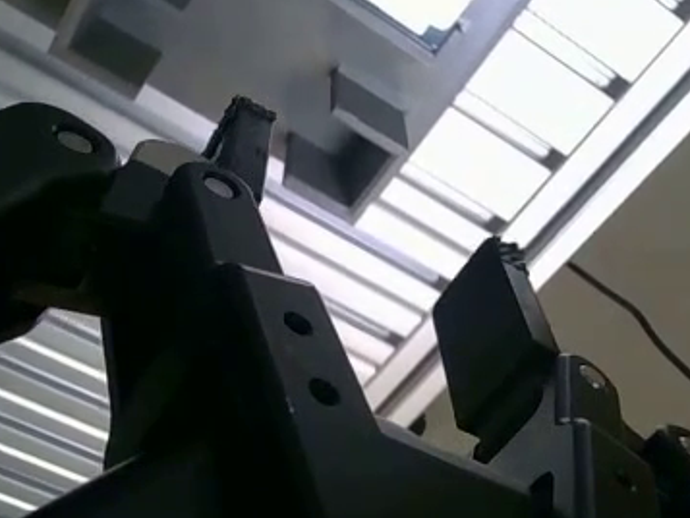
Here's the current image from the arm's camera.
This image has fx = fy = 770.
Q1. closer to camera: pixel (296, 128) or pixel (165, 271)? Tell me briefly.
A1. Pixel (165, 271), by the look of it.

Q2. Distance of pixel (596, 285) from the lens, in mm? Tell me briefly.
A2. 1314 millimeters or so.

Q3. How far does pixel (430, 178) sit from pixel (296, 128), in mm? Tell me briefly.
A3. 64 millimeters or so.

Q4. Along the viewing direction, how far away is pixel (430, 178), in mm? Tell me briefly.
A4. Somewhere near 335 millimeters.

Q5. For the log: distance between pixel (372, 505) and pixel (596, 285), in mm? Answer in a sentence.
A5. They're about 1317 millimeters apart.

